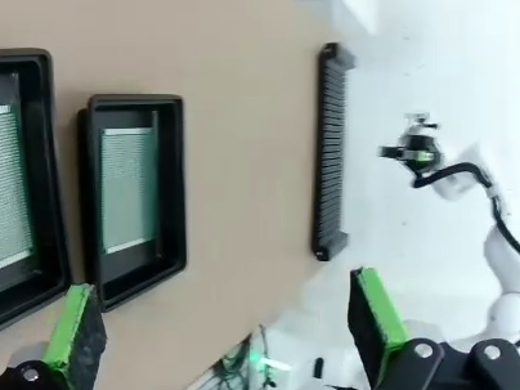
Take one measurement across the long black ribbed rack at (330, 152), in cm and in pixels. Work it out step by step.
Real size ≈ 47.6 cm
Edge pixels: (328, 261), (336, 43)
Apparent size = √((336 - 328)² + (261 - 43)²) = 218 px
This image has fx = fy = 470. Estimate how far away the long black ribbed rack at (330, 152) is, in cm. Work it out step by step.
Distance from the camera = focal length · real size / apparent size = 470 · 47.6 / 218 = 102.6 cm
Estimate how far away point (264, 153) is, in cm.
75.0
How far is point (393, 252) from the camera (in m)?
2.08
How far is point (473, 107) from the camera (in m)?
1.96
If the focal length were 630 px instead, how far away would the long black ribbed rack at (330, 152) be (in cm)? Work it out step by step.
Distance from the camera = focal length · real size / apparent size = 630 · 47.6 / 218 = 137.6 cm
